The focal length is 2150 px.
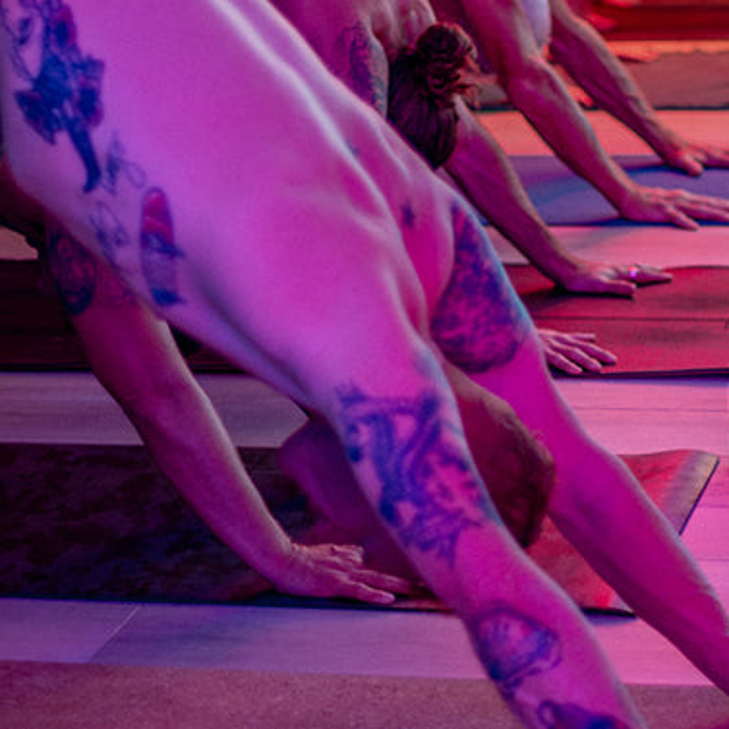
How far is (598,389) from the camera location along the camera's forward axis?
369cm

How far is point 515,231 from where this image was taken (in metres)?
4.10

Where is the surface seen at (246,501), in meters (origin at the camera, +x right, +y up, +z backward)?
(-0.16, -0.18, -2.90)

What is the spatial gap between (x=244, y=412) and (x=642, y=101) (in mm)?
1614

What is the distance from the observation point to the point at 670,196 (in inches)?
187

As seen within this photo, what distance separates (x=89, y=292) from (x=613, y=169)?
203cm

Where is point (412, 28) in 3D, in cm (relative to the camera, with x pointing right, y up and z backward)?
(7, 48, -306)

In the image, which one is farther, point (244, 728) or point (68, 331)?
point (68, 331)

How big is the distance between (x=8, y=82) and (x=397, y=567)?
992 mm

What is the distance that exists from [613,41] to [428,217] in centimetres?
501

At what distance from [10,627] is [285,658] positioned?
1.29 ft

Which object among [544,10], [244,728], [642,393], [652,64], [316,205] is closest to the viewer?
[316,205]

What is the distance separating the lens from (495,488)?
2.11 meters

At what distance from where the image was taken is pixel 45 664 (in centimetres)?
273

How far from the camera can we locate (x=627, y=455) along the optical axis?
3333 millimetres

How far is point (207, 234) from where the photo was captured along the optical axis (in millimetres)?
1862

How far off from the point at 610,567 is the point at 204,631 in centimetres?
73

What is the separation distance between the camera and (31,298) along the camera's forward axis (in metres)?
4.55

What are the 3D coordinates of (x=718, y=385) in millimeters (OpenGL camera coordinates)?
(608, -37, -3668)

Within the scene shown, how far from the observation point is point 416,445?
1829 mm

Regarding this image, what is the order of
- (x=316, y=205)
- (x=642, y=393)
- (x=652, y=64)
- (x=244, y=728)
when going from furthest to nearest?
(x=652, y=64)
(x=642, y=393)
(x=244, y=728)
(x=316, y=205)

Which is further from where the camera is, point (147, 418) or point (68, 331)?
point (68, 331)

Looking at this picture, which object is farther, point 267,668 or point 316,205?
point 267,668
